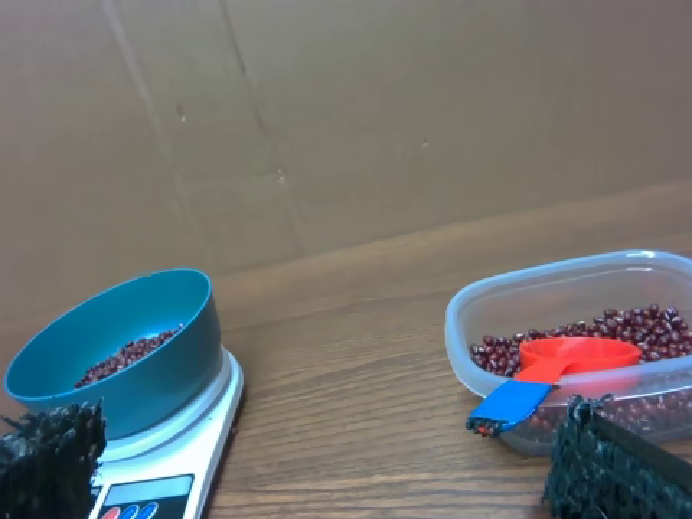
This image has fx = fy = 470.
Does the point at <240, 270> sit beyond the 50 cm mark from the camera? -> Yes
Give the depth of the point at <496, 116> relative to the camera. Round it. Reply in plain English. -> Maybe 55 cm.
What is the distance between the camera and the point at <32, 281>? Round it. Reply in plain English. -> That's 70 cm.
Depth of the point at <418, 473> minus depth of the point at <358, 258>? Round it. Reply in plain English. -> Estimated -30 cm.
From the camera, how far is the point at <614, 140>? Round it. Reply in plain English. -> It's 55 cm away.
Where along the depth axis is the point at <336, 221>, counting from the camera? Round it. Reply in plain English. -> Somewhere near 62 cm.
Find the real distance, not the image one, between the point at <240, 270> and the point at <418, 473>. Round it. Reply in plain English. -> It's about 44 cm.
